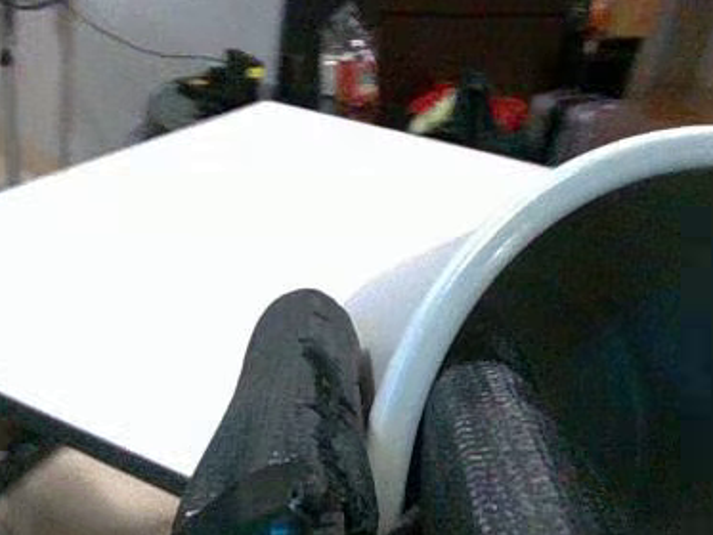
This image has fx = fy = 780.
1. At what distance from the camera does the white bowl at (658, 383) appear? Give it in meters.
about 0.122 m
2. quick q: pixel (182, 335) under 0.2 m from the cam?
no
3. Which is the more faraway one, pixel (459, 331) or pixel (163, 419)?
pixel (163, 419)
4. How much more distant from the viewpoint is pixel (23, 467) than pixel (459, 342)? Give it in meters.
about 0.558 m
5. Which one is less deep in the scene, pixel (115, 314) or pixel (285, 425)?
pixel (285, 425)
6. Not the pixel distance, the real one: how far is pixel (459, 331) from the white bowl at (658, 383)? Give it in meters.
about 0.061 m
